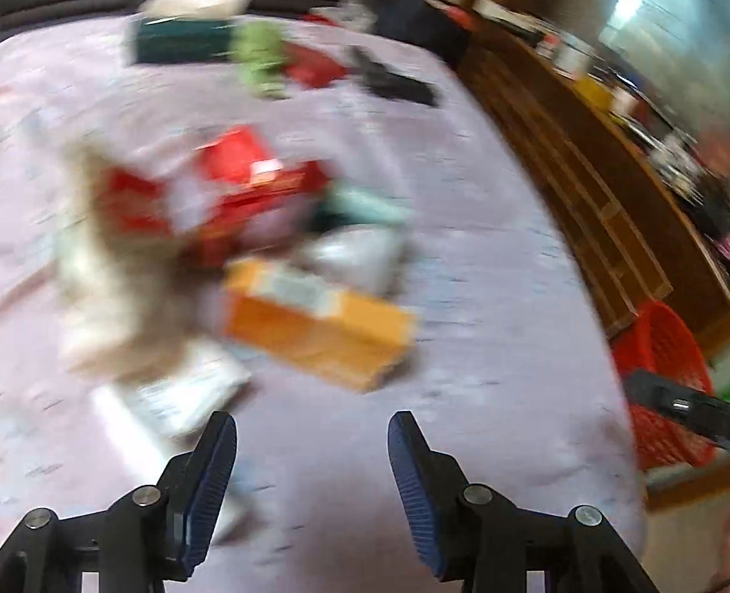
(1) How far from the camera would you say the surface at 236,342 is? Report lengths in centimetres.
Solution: 22.5 centimetres.
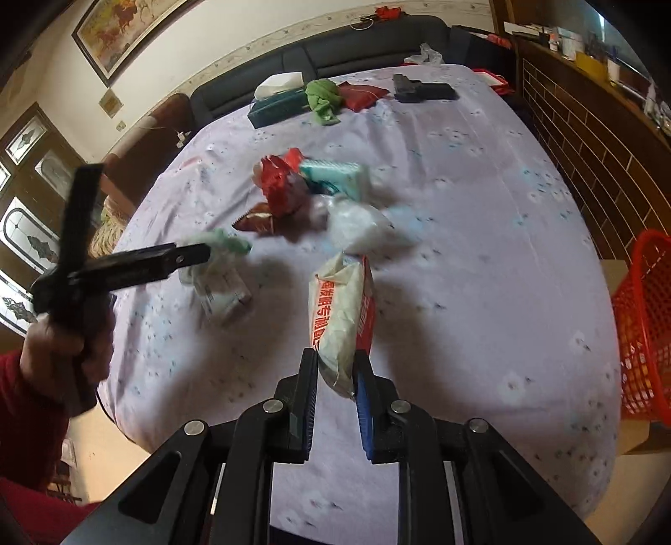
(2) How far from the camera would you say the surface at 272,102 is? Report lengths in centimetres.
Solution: 43.9 centimetres.
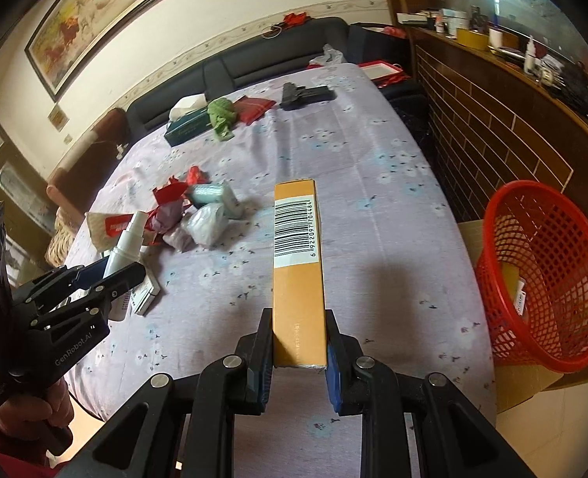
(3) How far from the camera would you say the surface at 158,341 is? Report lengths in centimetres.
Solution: 24.3 centimetres.
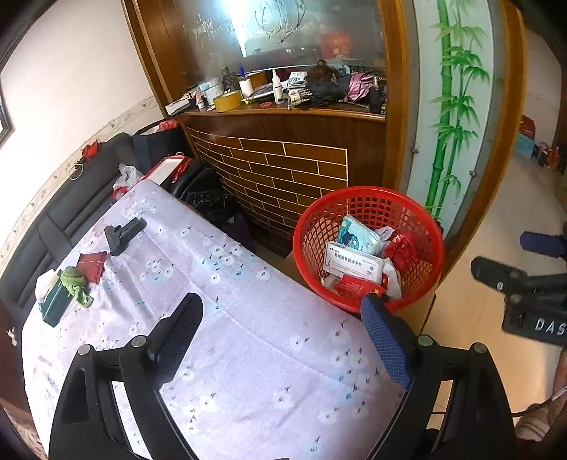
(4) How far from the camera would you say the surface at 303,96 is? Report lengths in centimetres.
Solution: 46.4 centimetres.
